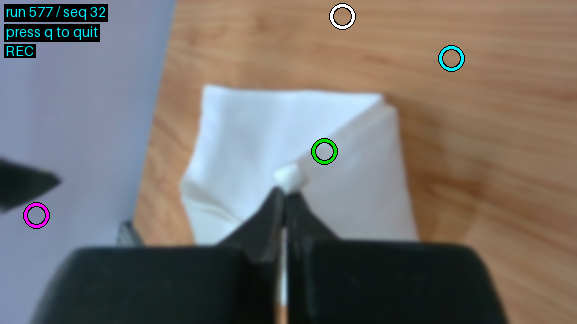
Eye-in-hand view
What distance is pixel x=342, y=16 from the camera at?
Roughly 287mm.
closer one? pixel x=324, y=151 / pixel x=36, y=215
Pixel x=324, y=151 is nearer.
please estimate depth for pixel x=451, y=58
Approximately 216mm.
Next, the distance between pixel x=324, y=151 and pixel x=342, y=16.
~181mm
